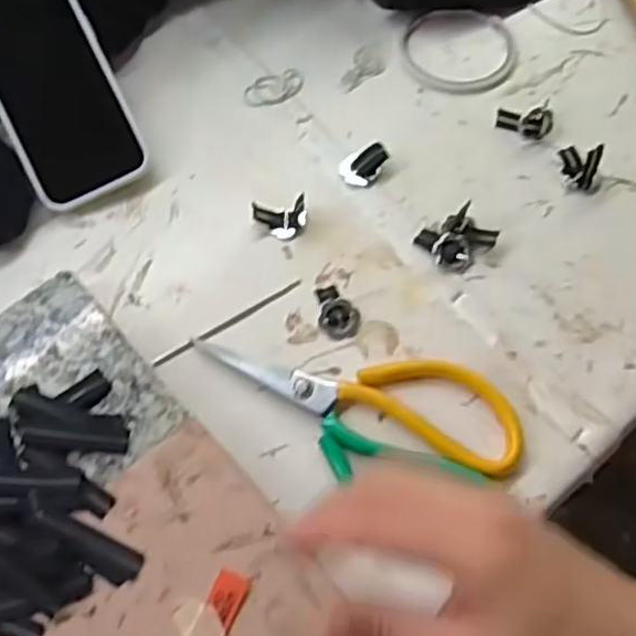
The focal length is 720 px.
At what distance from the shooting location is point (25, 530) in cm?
36.2

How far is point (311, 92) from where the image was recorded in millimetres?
530

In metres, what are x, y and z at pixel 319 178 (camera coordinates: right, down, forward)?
(-0.001, -0.098, 0.495)

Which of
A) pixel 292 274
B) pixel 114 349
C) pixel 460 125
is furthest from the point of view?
pixel 460 125

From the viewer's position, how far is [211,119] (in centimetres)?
51.7

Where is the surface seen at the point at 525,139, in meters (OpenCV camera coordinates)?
(0.142, -0.125, 0.506)

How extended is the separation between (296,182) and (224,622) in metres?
0.279

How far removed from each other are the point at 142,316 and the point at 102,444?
93 mm

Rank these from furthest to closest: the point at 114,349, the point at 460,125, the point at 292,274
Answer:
the point at 460,125, the point at 292,274, the point at 114,349

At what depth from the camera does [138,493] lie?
38.0 centimetres

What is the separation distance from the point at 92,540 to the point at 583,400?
0.280 metres

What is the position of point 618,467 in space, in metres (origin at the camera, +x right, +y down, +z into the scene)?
(0.444, 0.219, 1.138)

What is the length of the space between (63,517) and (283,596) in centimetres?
11.9

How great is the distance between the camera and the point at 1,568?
0.356 m

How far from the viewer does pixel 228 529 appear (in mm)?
372

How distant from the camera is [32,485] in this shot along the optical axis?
375 millimetres

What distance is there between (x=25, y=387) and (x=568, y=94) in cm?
42.0

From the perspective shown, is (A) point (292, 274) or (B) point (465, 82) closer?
(A) point (292, 274)

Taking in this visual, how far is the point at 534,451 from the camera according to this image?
414mm

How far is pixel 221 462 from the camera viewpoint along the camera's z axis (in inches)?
15.27

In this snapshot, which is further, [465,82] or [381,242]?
[465,82]

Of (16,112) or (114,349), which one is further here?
(16,112)

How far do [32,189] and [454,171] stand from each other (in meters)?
0.291
